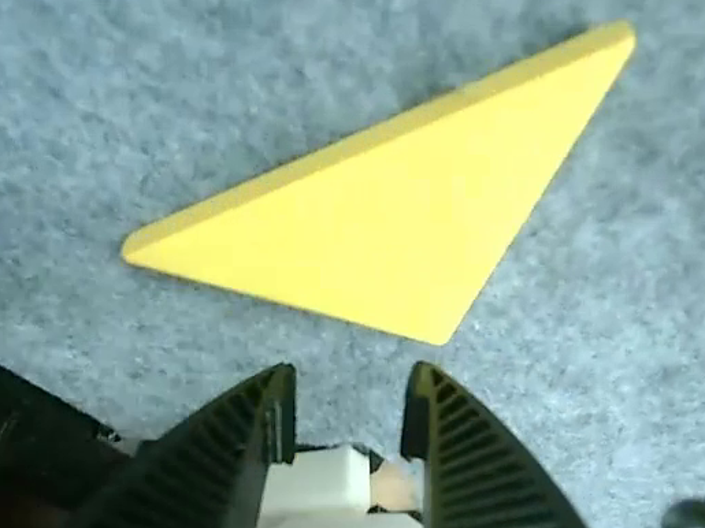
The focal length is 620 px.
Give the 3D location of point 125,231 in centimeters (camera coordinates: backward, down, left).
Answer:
(-12.0, -0.6, 4.4)

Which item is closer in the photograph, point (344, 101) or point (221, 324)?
point (344, 101)

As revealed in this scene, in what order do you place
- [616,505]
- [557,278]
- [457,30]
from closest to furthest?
[457,30] < [557,278] < [616,505]

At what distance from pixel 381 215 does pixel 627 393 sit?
0.274 feet

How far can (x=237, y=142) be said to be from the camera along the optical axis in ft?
0.359

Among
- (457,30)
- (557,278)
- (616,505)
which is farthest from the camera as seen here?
(616,505)

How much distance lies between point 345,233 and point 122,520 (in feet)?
0.195

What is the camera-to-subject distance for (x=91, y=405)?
0.491ft

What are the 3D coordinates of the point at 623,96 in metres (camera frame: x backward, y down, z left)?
(-0.107, -0.028, -0.046)

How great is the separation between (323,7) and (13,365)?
4.20 inches

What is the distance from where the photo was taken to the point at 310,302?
125mm

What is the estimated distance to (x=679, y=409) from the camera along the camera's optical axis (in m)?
0.156

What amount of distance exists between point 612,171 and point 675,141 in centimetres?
1.1

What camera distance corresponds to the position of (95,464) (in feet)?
0.519

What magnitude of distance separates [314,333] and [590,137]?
6.8 centimetres

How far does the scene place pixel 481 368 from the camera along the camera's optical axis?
14.5 cm

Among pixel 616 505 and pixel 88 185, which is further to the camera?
pixel 616 505

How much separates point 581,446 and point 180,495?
0.116 meters

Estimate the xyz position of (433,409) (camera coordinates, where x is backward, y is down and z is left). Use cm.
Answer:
(-10.5, 2.5, -1.4)

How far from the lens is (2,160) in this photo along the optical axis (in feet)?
0.361

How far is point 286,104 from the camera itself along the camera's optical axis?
106mm

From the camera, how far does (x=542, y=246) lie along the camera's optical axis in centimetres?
12.5

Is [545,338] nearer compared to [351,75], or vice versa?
[351,75]
